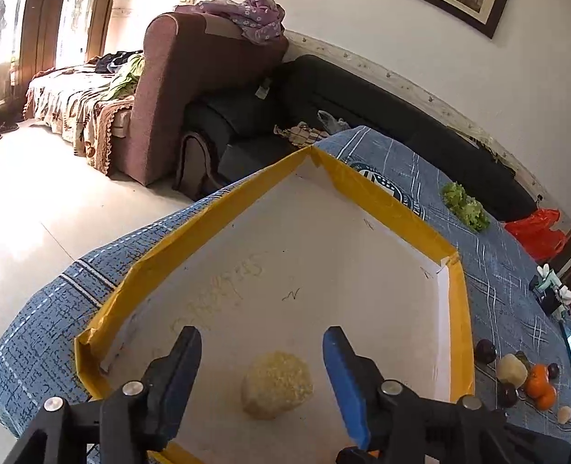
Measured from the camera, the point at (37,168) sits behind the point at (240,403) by 105.7 cm.
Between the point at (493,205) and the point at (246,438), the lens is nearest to the point at (246,438).
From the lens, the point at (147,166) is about 127.1 cm away.
